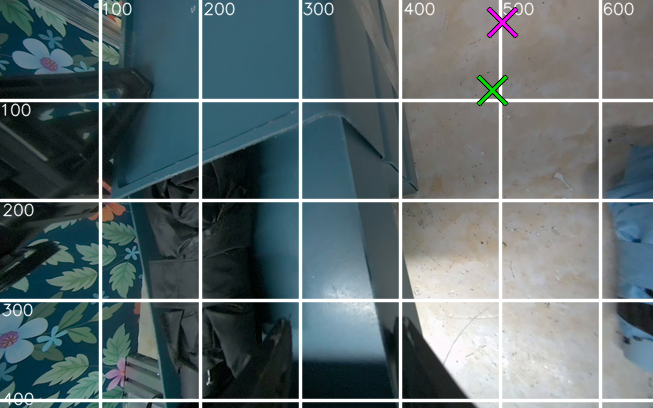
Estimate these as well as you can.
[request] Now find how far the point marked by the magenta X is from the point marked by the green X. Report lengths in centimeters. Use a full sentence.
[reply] As the crow flies, the point marked by the green X to the point marked by the magenta X is 7.5 centimetres.
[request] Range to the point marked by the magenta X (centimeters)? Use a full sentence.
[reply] The range from the camera to the point marked by the magenta X is 25.4 centimetres.
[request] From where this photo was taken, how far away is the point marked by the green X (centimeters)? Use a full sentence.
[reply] The point marked by the green X has a depth from the camera of 25.3 centimetres.
